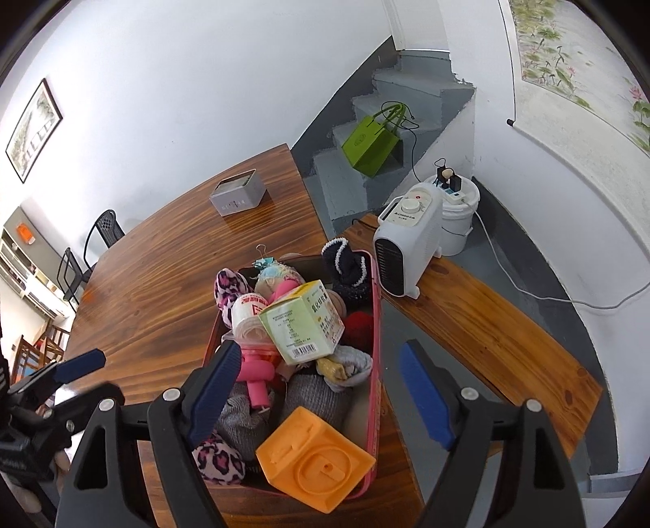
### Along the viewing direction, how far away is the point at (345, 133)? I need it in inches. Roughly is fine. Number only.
64

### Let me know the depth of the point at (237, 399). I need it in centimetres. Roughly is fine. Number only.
18

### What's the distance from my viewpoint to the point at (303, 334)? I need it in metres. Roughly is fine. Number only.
0.18

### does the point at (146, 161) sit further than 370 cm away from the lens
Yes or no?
no

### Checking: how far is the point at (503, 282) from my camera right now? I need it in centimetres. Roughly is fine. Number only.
97

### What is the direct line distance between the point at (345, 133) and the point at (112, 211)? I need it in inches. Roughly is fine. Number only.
83

